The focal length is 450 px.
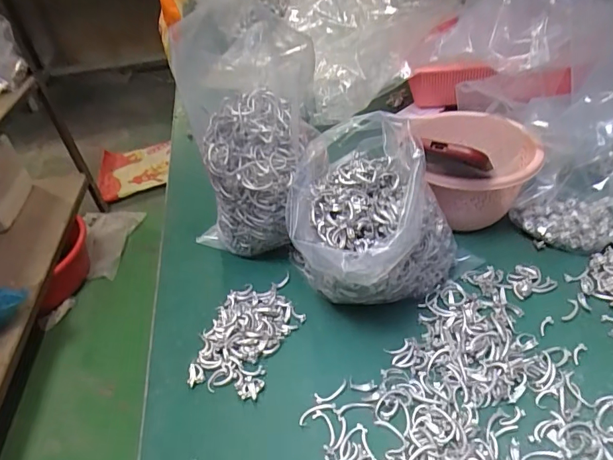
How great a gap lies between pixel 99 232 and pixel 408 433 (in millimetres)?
1587

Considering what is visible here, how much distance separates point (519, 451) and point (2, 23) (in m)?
1.640

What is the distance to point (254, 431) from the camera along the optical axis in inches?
13.81

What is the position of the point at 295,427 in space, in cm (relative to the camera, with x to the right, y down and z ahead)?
(-0.8, 15.2, 34.9)

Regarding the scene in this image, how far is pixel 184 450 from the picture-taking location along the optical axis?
0.343 meters

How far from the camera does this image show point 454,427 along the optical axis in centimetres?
33.3

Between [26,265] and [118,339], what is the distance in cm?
32.7

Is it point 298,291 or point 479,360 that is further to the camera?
point 298,291

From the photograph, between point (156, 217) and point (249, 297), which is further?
point (156, 217)

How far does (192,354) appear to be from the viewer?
40.4 cm

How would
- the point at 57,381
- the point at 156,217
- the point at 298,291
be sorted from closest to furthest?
the point at 298,291 → the point at 57,381 → the point at 156,217

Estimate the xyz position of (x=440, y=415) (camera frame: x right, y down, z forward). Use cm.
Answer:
(10.1, 14.0, 34.0)

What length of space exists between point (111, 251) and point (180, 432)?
139.1 centimetres

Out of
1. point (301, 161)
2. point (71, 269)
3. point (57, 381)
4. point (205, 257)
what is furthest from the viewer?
point (71, 269)

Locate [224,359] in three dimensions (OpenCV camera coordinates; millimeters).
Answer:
(-72, 114, 396)

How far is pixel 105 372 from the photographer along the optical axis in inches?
49.07

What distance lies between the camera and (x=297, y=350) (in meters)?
0.405

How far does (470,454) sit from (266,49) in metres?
0.707

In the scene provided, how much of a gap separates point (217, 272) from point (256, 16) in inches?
24.16

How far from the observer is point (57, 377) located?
1284 mm

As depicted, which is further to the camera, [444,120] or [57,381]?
[57,381]

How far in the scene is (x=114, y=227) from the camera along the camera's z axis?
1687mm

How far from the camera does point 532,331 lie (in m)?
0.393
